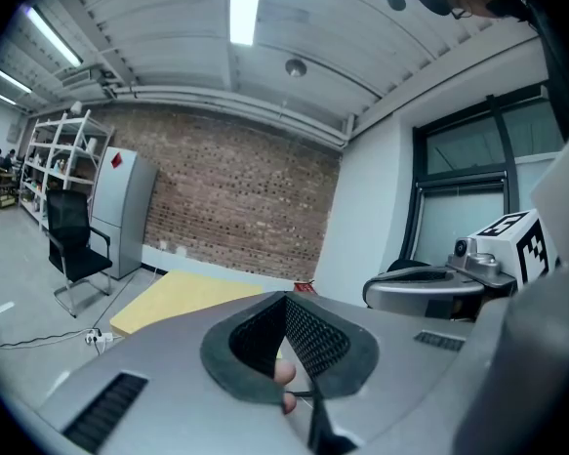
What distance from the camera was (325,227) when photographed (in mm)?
2194

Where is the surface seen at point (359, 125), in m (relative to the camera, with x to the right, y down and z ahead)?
(0.996, -1.325, 1.561)

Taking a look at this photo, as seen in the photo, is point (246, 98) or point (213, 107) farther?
point (213, 107)

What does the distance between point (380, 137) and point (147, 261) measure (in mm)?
3408

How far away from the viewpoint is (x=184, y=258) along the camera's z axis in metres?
1.761

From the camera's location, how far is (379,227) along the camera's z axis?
1238 millimetres

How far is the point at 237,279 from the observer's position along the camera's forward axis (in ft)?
6.448

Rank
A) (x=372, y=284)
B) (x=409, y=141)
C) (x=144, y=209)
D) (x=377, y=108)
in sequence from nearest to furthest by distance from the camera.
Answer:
(x=372, y=284) < (x=409, y=141) < (x=377, y=108) < (x=144, y=209)

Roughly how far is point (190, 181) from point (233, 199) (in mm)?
638

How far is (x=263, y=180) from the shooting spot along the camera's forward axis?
1912 millimetres

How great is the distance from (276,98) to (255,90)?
319 mm

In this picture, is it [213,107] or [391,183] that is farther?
[213,107]

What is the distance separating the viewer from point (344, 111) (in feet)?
5.276

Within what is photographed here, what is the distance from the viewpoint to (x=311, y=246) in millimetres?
2171

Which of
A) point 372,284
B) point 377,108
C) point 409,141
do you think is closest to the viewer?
point 372,284

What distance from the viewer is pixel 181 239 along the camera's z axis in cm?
172.8

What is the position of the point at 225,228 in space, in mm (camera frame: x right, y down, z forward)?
(-771, 24, 1861)

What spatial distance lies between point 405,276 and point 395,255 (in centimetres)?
138.3

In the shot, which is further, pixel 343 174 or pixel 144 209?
pixel 343 174

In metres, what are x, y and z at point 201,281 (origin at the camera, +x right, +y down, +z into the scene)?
(-0.478, 0.320, 0.764)

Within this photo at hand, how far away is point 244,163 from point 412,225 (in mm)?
2047

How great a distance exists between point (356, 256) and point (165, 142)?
111.81 inches

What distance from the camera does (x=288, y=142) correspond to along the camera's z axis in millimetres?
1936
